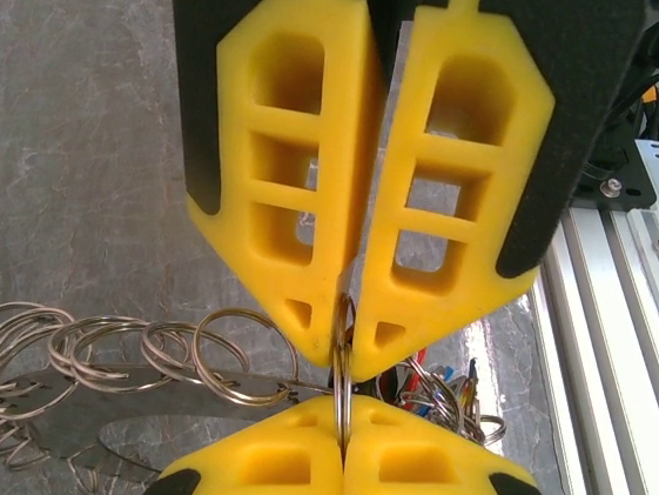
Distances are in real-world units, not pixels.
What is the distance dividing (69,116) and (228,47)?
328 mm

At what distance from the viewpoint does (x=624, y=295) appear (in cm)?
28.6

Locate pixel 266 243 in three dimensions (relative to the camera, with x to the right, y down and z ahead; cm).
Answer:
(-1.0, -0.1, 7.7)

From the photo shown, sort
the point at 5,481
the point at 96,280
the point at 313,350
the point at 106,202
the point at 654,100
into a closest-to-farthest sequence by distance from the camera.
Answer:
the point at 313,350 < the point at 5,481 < the point at 96,280 < the point at 106,202 < the point at 654,100

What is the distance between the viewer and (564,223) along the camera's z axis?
1.027 ft

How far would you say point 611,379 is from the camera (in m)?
0.258

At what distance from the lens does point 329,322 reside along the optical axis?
0.078 metres

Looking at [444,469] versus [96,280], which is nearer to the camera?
[444,469]

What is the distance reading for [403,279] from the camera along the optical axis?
0.246 ft

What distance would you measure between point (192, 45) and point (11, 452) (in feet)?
0.772

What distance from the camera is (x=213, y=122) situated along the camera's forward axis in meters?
0.068

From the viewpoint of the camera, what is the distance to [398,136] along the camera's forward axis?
6.2cm

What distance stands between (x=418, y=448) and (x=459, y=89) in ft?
0.178

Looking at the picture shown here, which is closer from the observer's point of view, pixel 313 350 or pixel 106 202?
pixel 313 350

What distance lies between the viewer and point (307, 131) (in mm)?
65

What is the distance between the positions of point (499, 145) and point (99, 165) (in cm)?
31.1

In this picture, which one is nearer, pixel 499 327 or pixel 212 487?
pixel 212 487

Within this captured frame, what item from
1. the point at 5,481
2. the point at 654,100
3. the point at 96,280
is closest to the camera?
the point at 5,481

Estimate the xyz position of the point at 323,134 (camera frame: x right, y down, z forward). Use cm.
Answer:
(-0.1, -1.6, 6.4)

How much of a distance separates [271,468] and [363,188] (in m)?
0.048

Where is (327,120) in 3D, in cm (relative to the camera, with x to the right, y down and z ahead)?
(0.0, -1.7, 6.3)

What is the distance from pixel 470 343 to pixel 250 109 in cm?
22.9

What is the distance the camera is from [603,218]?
1.043 feet
